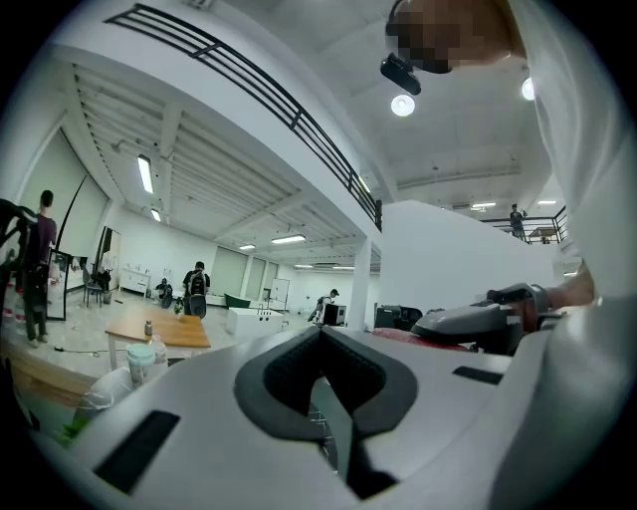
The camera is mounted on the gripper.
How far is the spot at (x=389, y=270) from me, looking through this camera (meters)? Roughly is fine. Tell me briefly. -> 3.5 m, roughly.
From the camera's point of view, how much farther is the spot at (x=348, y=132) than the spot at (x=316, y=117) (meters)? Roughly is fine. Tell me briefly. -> Around 0.8 m, I think.
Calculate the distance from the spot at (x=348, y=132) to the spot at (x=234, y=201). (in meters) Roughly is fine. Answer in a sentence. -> It's about 3.3 m.
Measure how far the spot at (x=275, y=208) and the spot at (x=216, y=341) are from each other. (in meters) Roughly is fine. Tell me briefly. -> ~3.1 m
